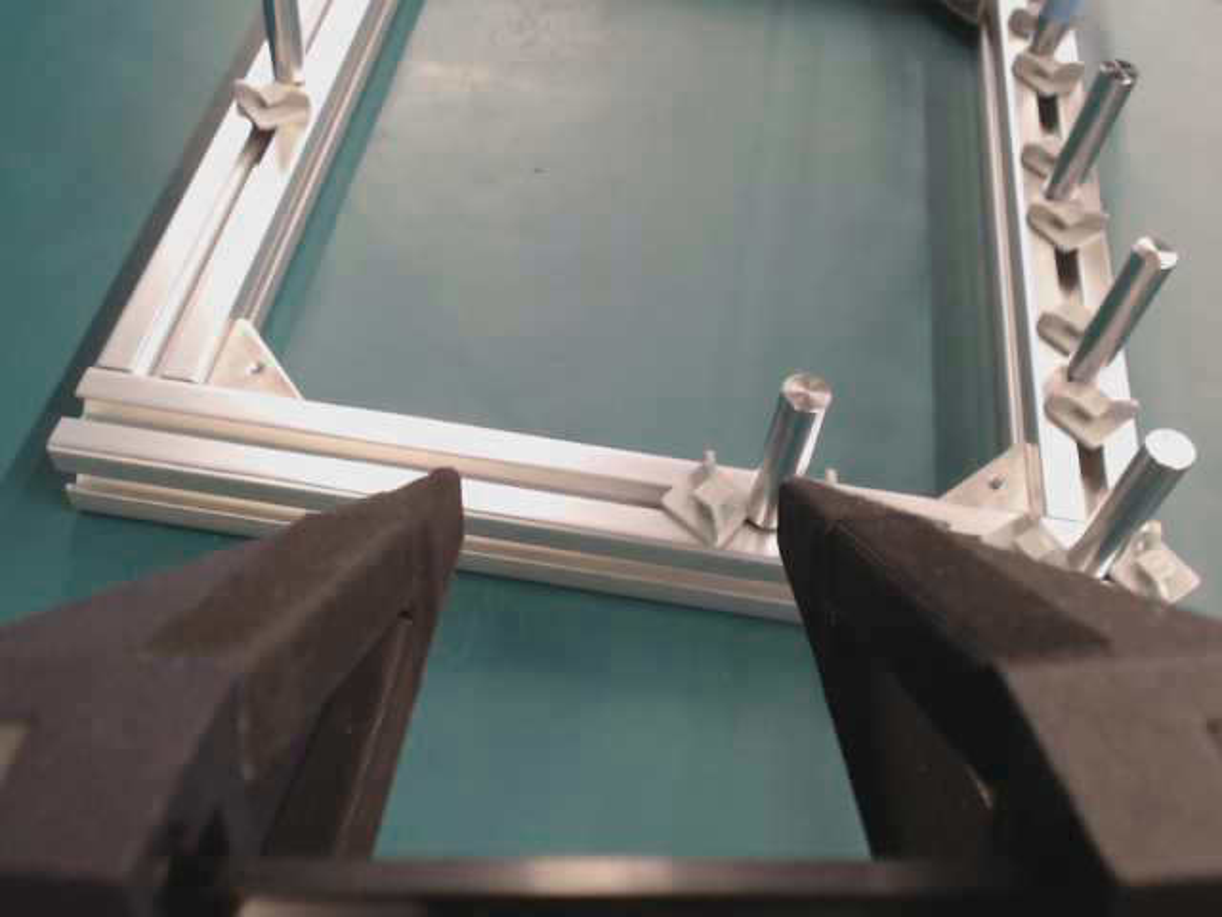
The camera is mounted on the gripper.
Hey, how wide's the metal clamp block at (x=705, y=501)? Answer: Best guess: 0.8 inches.
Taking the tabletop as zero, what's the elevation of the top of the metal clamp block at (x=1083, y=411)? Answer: Its top is 1.6 inches up.
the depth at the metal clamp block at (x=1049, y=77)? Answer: Its depth is about 18.3 inches.
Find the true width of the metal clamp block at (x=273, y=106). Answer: Roughly 1.0 inches.
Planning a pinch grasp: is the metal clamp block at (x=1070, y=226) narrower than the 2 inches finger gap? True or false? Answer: true
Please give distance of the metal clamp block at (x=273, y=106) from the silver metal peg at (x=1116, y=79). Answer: It's about 10.9 inches.
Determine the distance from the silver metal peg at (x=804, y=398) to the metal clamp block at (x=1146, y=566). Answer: Best guess: 4.4 inches.
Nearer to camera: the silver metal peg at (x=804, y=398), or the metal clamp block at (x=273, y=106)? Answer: The nearer one is the silver metal peg.
